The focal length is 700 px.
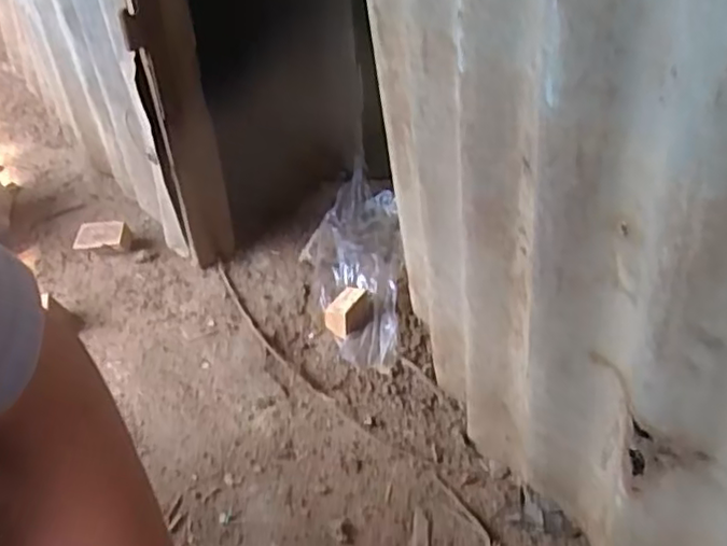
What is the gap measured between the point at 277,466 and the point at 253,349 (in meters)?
0.135

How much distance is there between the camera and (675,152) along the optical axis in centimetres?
27.3

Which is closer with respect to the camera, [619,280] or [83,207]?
[619,280]

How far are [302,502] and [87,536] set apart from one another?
299 mm

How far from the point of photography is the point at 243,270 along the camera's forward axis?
2.531 feet

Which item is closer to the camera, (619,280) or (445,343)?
(619,280)

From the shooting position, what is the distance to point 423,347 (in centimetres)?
68.7

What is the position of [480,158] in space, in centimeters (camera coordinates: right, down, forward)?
(6.8, -6.6, 40.6)

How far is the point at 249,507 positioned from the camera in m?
0.571

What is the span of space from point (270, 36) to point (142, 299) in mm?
350

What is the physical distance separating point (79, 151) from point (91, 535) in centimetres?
74.8

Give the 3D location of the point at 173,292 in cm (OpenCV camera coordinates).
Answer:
(-20.7, 2.1, 75.8)

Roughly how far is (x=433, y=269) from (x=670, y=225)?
29.0 centimetres

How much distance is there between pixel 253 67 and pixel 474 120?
0.557 meters

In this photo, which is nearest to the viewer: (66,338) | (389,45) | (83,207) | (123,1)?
(66,338)

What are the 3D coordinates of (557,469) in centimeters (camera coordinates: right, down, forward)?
(13.8, 14.0, 49.9)

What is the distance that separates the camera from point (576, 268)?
35.7cm

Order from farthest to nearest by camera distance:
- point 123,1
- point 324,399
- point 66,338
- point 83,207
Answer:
point 83,207 → point 324,399 → point 123,1 → point 66,338

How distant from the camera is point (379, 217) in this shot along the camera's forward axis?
0.787 metres

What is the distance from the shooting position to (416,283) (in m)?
0.672

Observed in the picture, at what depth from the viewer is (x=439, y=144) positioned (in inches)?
18.29

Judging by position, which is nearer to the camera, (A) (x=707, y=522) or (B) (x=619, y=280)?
(B) (x=619, y=280)

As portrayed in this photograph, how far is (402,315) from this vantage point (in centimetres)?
71.2
